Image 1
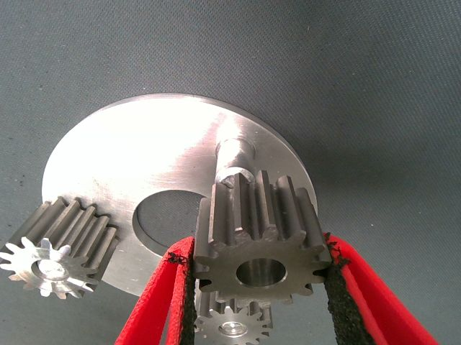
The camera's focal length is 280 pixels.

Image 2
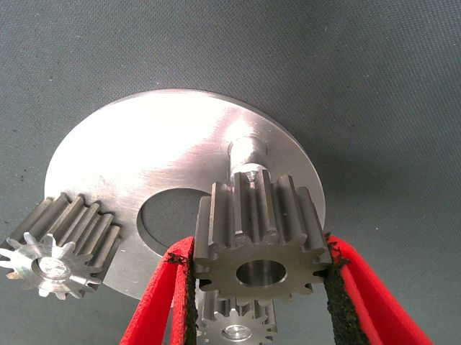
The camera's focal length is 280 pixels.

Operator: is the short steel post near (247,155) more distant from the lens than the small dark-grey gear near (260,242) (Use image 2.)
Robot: Yes.
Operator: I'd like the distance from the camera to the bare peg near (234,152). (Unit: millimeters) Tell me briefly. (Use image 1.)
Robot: 105 mm from the camera.
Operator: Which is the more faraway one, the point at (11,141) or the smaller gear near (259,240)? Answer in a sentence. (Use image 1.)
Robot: The point at (11,141) is more distant.
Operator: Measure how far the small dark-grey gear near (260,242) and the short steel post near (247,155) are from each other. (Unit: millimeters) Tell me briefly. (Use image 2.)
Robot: approx 41 mm
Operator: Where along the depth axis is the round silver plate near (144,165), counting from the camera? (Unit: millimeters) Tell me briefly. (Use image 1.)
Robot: Close to 124 mm.
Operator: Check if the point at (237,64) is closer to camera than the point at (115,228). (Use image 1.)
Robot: Yes.
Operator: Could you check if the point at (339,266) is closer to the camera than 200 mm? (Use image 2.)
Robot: Yes.
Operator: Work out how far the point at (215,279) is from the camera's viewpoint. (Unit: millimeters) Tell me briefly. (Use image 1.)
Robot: Depth: 83 mm.
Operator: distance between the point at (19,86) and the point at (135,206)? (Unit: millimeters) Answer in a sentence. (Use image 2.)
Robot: My estimate is 67 mm.
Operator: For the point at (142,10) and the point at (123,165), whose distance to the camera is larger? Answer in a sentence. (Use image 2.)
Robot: The point at (123,165) is the more distant one.
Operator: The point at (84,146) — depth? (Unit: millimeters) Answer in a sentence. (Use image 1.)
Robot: It's roughly 118 mm from the lens.
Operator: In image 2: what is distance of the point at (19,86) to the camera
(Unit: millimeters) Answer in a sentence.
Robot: The depth is 108 mm.
